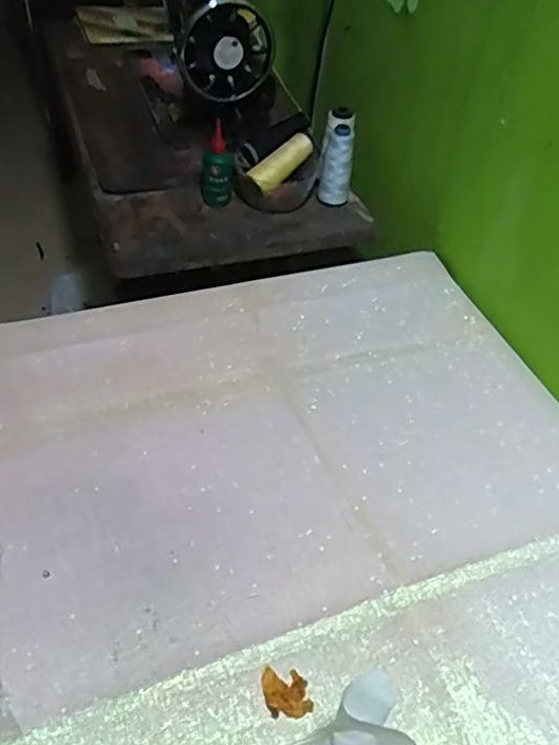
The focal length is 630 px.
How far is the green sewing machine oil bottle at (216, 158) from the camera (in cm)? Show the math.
Endpoints: (217, 118), (213, 208)
True size ~ 12.6 cm
Size in pixels = sqrt((217 - 213)**2 + (208 - 118)**2) = 90 px
Depth = focal length * true size / size in pixels = 630 * 12.6 / 90 = 88.2 cm
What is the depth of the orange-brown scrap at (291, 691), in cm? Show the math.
Endpoints: (293, 669), (293, 719)
True size ~ 3.8 cm
Size in pixels = 719 - 669 = 50 px
Depth = focal length * true size / size in pixels = 630 * 3.8 / 50 = 47.9 cm
